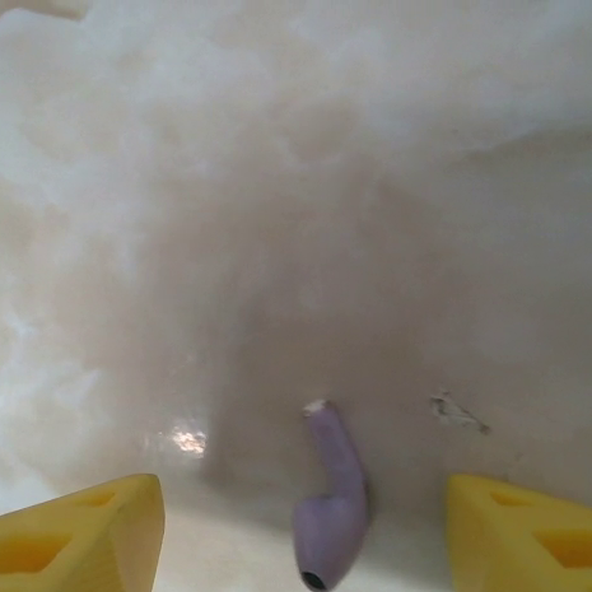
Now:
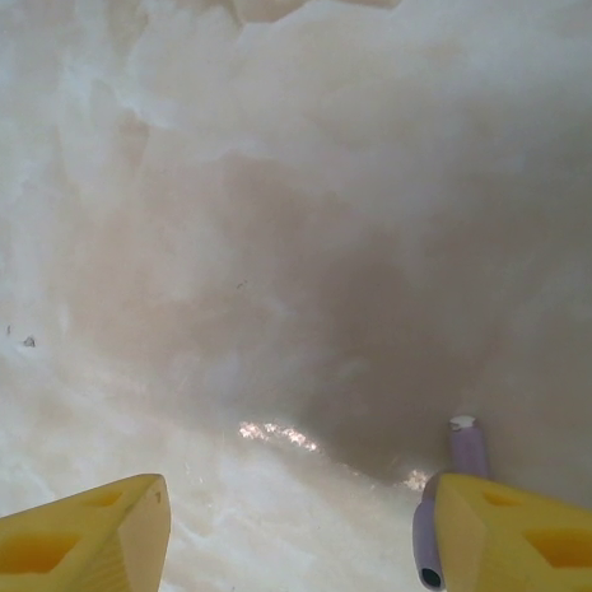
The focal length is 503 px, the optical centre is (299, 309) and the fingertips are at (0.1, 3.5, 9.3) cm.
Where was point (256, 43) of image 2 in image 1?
out of view
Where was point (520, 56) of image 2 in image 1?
[193, 65]
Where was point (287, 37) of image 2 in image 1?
out of view
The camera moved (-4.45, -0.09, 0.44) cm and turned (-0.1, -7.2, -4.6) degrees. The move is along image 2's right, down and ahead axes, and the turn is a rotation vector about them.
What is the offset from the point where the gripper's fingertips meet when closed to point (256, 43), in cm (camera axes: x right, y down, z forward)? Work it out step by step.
Match in image 1: out of view, so can't triangulate
Depth by eye ~ 11.1 cm
Right of the camera = (x - centre x) * depth / focal length = (256 - 299) * 11.1 / 503 = -0.9 cm
Down from the camera = (y - centre y) * depth / focal length = (43 - 309) * 11.1 / 503 = -5.9 cm
Offset = (right, down, depth) - fingertips = (-0.9, -5.9, 11.1) - (0.1, 3.5, 9.3) = (-1.0, -9.4, 1.8) cm
Between the fingers? no
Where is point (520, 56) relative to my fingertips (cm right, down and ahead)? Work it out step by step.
Match in image 1: (193, 65)
Lens distortion: small
Corrected for the turn = (193, 65) rotated by (0.1, 7.2, 4.6) degrees = (277, 63)
Parallax in x = 277 - 520 = -243 px
Pixels from centre = 277 - 299 = -22 px
Depth = (focal length * move right - pixels from centre * move ahead) / parallax = (503 * (-4.45) - (-22) * 0.44) / (-243) = (-2238.35 - (-9.68)) / (-243) = -2228.67 / (-243) = 9.2 cm
Right of the camera = (x - centre x) * depth / focal length = (520 - 299) * 9.2 / 503 = 4.0 cm
Down from the camera = (y - centre y) * depth / focal length = (56 - 309) * 9.2 / 503 = -4.6 cm
Offset = (right, down, depth) - fingertips = (4.0, -4.6, 9.2) - (0.1, 3.5, 9.3) = (3.9, -8.1, -0.1) cm
Between the fingers? no
